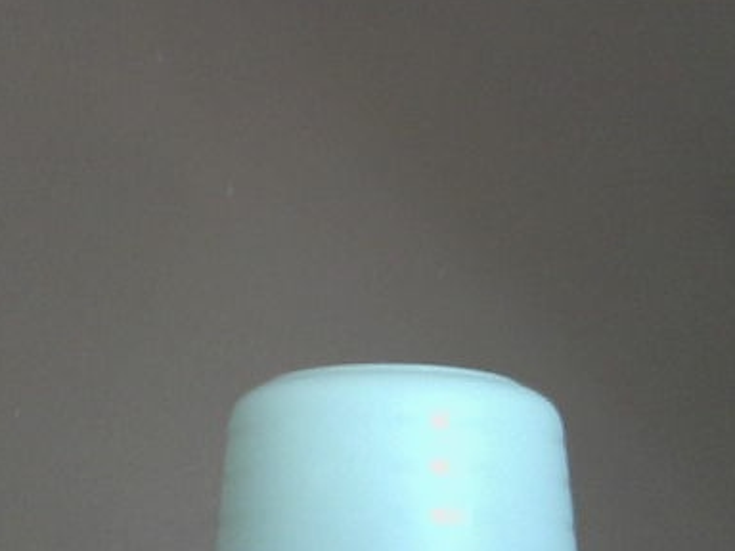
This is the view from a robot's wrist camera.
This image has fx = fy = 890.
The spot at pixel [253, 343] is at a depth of 290 millimeters.
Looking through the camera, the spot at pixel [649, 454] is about 302 millimeters away.
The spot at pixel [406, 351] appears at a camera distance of 289 millimeters.
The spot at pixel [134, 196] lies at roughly 269 millimeters from the camera.
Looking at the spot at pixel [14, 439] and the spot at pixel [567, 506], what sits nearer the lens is the spot at pixel [567, 506].
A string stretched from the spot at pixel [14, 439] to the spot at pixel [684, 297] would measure 232 millimeters.
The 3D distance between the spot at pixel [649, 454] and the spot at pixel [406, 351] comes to 90 millimeters.
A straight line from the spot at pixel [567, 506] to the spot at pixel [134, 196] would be 185 millimeters long.
